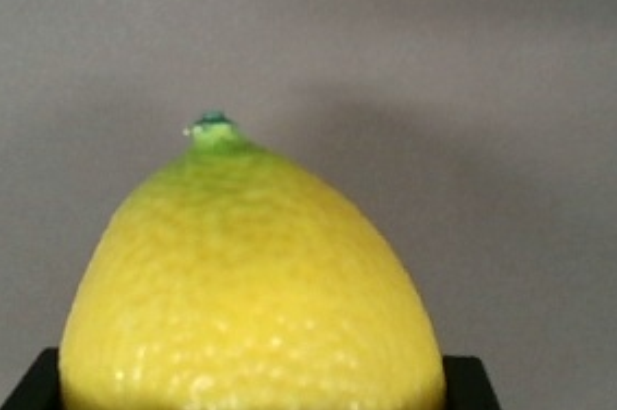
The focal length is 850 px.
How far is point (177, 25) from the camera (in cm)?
19.8
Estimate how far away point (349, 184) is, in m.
0.206
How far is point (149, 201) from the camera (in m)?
0.135
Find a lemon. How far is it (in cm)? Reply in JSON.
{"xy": [251, 367], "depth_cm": 11.3}
